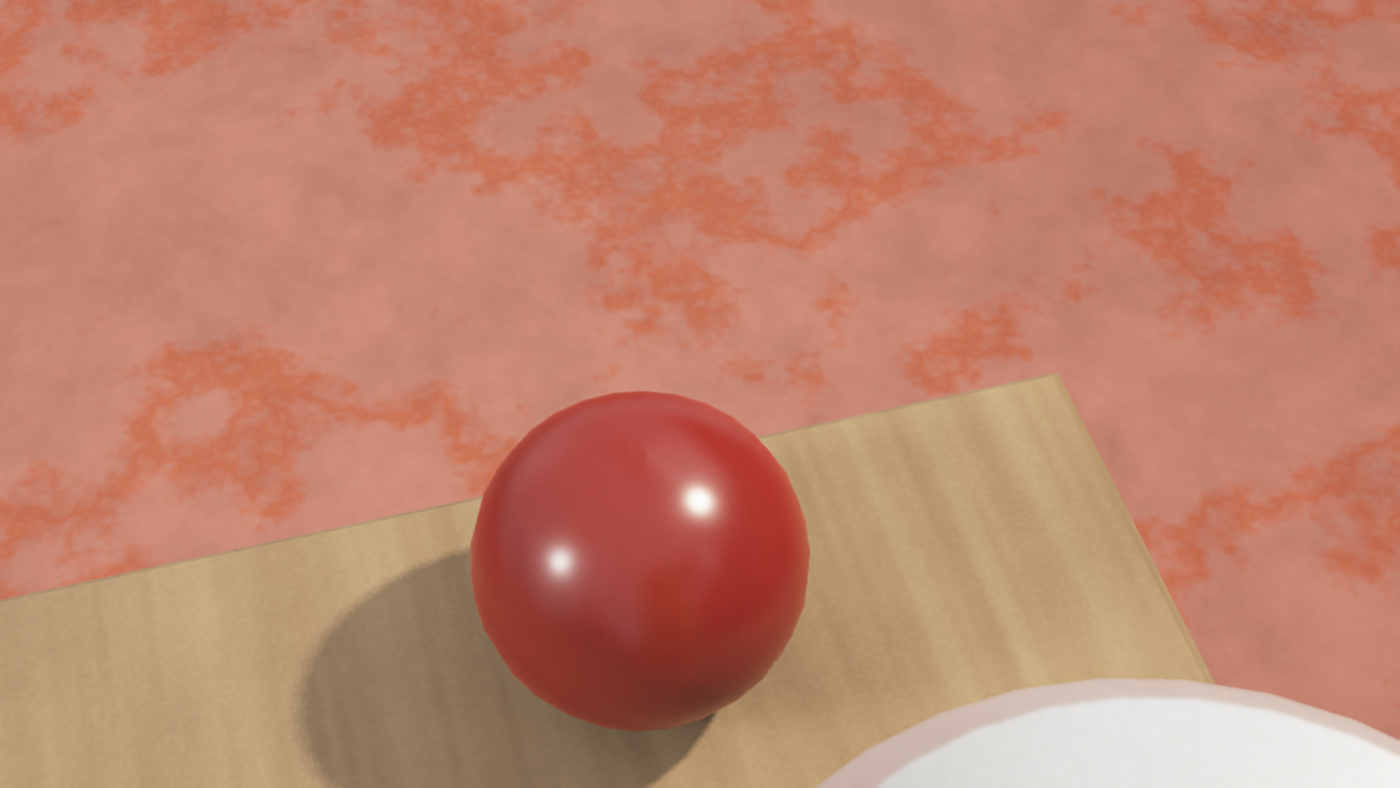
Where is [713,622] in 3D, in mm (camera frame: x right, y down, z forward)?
(2, 27, 250)

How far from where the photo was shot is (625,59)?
1527 mm

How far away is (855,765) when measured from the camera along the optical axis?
13.9cm

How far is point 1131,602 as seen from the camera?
29.0cm

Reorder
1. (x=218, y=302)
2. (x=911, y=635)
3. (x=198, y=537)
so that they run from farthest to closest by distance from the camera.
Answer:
(x=218, y=302), (x=198, y=537), (x=911, y=635)

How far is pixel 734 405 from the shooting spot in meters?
1.321

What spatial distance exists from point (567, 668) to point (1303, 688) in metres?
1.013

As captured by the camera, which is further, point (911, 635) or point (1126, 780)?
point (911, 635)

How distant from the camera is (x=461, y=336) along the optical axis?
4.450ft

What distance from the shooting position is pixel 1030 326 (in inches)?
53.72

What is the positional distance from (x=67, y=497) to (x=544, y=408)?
29.2cm

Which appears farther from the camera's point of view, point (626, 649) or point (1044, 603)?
point (1044, 603)

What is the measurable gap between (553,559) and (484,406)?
42.40 inches

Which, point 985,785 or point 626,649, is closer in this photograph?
point 985,785

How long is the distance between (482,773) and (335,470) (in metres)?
1.032

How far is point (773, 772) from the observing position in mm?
273

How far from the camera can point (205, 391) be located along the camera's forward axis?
1326 millimetres

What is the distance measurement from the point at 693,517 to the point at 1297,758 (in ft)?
0.394

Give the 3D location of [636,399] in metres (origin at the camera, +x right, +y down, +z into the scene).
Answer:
(-0.008, 0.001, 0.261)

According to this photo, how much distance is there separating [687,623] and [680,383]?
108.4cm

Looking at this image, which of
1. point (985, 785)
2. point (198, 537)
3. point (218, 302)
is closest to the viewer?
point (985, 785)

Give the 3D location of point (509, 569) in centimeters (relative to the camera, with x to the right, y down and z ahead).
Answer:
(-2.3, 2.1, 25.3)

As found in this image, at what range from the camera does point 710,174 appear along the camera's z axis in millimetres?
1452
